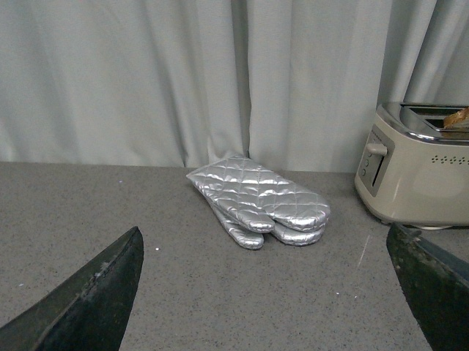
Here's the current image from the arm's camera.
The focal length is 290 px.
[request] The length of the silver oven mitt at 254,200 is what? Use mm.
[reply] around 278 mm
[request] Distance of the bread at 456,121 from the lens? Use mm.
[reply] I'd estimate 460 mm.
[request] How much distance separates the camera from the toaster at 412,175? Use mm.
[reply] I'd say 461 mm.
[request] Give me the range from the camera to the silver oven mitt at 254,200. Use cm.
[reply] 53.5 cm, roughly.
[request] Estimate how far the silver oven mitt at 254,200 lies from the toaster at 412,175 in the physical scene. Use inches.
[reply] Approximately 10.3 in.
